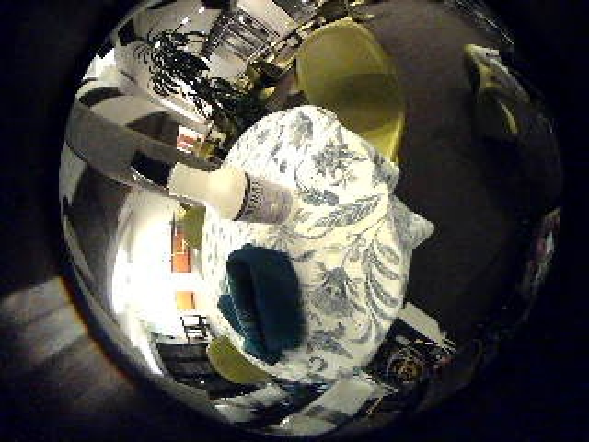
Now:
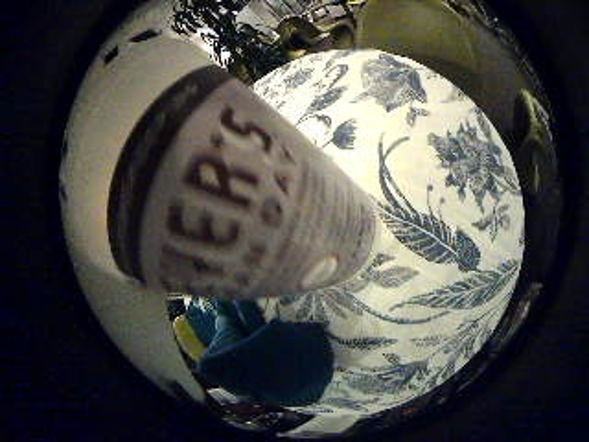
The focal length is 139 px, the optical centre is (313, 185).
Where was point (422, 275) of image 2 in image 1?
[314, 212]
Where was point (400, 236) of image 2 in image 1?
[303, 199]
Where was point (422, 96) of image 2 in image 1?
[311, 136]
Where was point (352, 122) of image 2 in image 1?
[285, 159]
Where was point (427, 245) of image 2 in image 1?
[313, 200]
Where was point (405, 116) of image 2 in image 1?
[303, 150]
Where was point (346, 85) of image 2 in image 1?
[283, 139]
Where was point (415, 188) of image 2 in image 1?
[306, 180]
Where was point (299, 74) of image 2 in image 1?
[263, 133]
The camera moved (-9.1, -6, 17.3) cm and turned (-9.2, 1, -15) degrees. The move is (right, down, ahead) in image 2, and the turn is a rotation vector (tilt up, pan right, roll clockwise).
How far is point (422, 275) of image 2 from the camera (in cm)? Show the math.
Match in image 1: (314, 212)
Lens distortion: too large to triangulate
Estimated depth ≈ 7.4 cm
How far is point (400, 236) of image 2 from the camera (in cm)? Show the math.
Match in image 1: (303, 199)
Lens distortion: too large to triangulate
Estimated depth ≈ 9.2 cm
